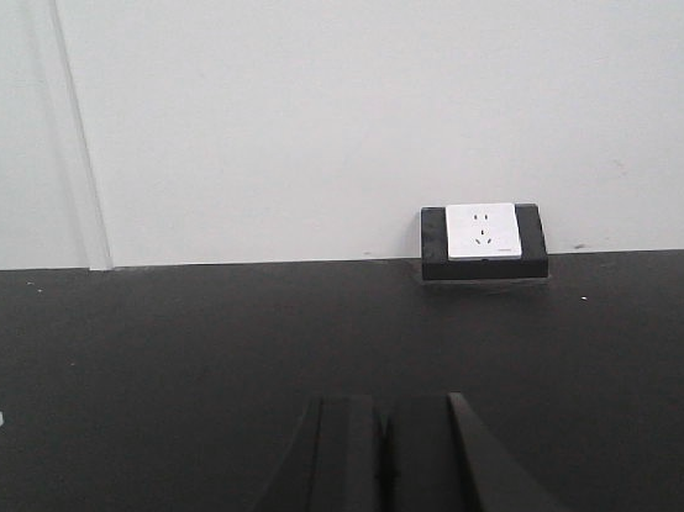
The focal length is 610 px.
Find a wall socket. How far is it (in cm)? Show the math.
Pixel: (482, 228)
Opposite edges: (447, 233), (517, 230)
Apparent span = √((517 − 447)² + (233 − 230)²) = 70 px
Actual span ≈ 8.3 cm
Distance = focal length × actual span / apparent span = 610 × 8.3 / 70 = 72.3 cm
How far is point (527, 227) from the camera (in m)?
0.730
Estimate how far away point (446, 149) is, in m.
0.760
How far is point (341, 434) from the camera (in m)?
0.097
